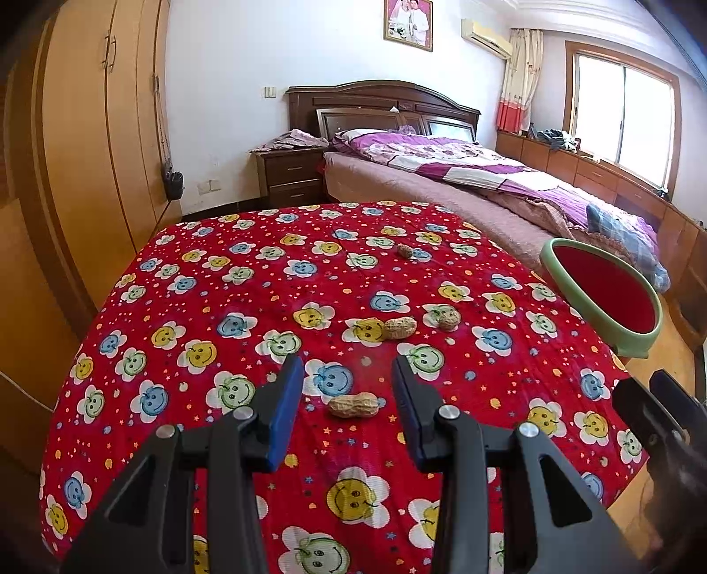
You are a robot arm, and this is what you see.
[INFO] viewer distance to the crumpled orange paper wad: Not visible
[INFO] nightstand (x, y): 292,172
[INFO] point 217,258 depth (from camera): 0.329 m
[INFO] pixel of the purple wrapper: No purple wrapper in view
